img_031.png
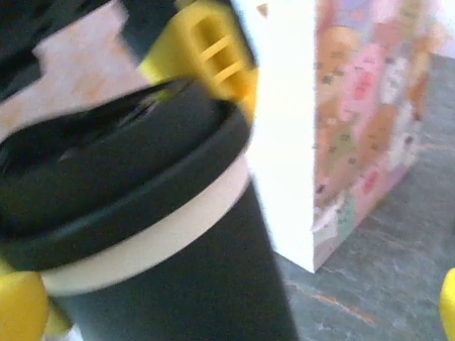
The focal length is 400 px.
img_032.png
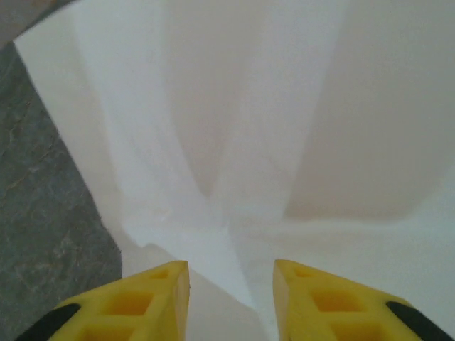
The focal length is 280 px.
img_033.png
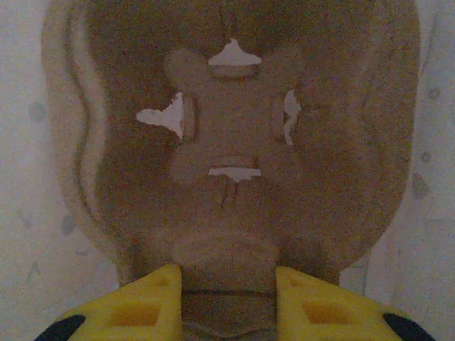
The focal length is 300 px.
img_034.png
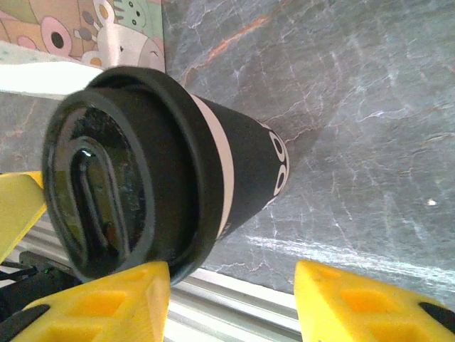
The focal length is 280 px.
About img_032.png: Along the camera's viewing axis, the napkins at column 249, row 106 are 20 cm out.
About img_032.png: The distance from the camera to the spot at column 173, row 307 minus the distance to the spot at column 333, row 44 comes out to -11 cm.
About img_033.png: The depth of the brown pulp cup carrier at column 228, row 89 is 11 cm.
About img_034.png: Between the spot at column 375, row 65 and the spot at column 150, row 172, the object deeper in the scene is the spot at column 375, row 65.
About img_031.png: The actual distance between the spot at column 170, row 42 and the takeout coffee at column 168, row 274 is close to 8 cm.
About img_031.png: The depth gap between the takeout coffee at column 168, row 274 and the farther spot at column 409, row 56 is 23 cm.
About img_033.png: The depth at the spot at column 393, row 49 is 8 cm.
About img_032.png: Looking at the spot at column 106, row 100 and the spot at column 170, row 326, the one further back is the spot at column 106, row 100.
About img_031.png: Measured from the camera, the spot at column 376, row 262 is 35 cm away.
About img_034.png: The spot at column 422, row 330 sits 5 cm from the camera.
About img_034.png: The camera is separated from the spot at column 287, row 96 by 19 cm.
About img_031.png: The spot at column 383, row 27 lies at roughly 28 cm from the camera.
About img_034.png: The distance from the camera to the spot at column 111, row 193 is 10 cm.
